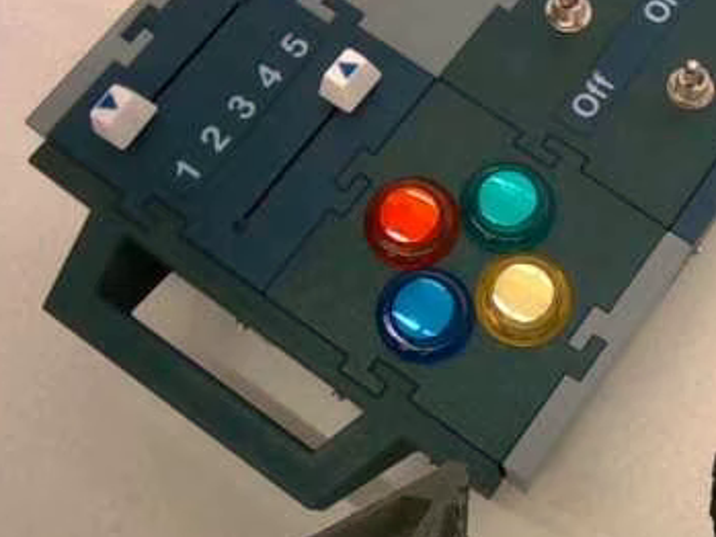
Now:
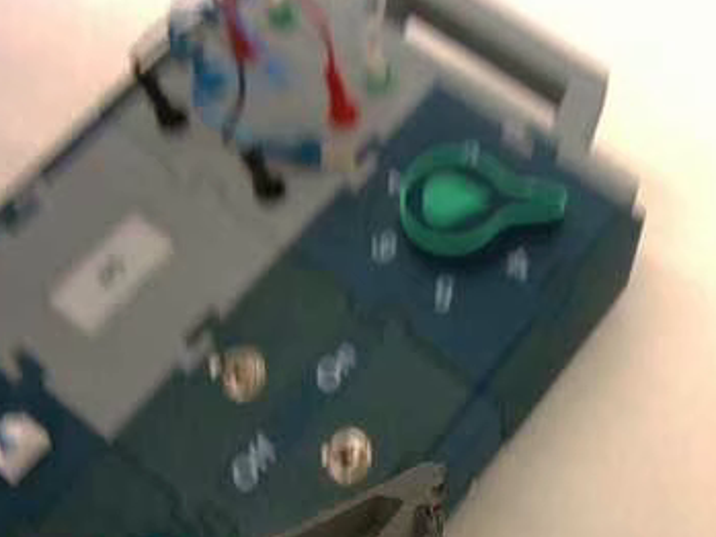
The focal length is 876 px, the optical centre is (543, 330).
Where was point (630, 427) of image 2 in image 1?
[707, 349]
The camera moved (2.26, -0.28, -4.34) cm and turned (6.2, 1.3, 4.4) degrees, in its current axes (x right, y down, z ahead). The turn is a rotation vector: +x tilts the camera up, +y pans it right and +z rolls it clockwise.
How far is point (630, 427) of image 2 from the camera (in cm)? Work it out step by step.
Match in image 1: (707, 349)
Lens distortion: small
With the camera's turn undone = (707, 349) rotated by (-6.2, -1.3, -4.4) degrees = (692, 432)
Parallax in x = 692 - 630 = 62 px
Pixels from centre = 692 - 543 = 149 px
Depth = (focal length · move right - pixels from centre · move ahead) / parallax = (876 · 2.26 - 149 · (-4.34)) / 62 = (1979.76 - (-646.66)) / 62 = 2626.42 / 62 = 42.4 cm
